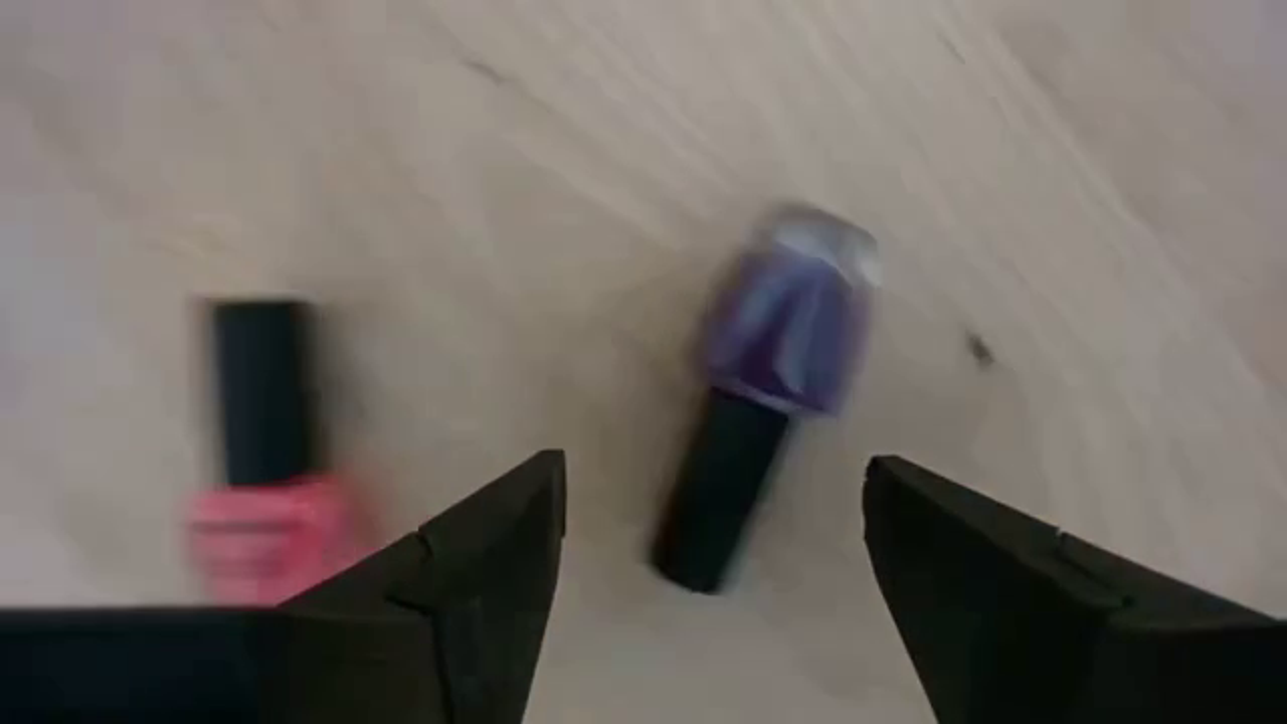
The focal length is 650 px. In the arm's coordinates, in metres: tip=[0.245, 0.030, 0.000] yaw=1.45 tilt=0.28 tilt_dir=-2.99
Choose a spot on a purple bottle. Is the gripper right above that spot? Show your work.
Purple bottle: at (755, 411)
Going straight down, the gripper lands at: (708, 475)
Offset right in the picture ≈ 0.007 m
Offset up in the picture ≈ 0.011 m
Picture right, in the arm's axes = (cos(yaw), sin(yaw)) = (cos(1.45), sin(1.45)) = (0.121, 0.993)
Picture up, in the arm's axes = (-sin(yaw), cos(yaw)) = (-0.993, 0.121)
Move = offset right * picture right + offset up * picture up = 0.007 * (0.121, 0.993) + 0.011 * (-0.993, 0.121) = (-0.010, 0.008) m
Target = tip + move = (0.245, 0.030) + (-0.010, 0.008) = (0.235, 0.038) m
Length of the move = sqrt((-0.010)^2 + 0.008^2) = 0.013 m
Lined up (within 0.02 m)? 0.013 < 0.02, so yes
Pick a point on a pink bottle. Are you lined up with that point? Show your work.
Pink bottle: at (256, 473)
Going straight down, the gripper lands at: (708, 475)
Offset right in the picture ≈ -0.074 m
Offset up in the picture ≈ 0.000 m
Picture right, in the arm's axes = (cos(yaw), sin(yaw)) = (cos(1.45), sin(1.45)) = (0.121, 0.993)
Picture up, in the arm's axes = (-sin(yaw), cos(yaw)) = (-0.993, 0.121)
Move = offset right * picture right + offset up * picture up = -0.074 * (0.121, 0.993) + 0.000 * (-0.993, 0.121) = (-0.009, -0.073) m
Target = tip + move = (0.245, 0.030) + (-0.009, -0.073) = (0.236, -0.043) m
Length of the move = sqrt((-0.009)^2 + (-0.073)^2) = 0.074 m
Lined up (within 0.02 m)? 0.074 >= 0.02, so no
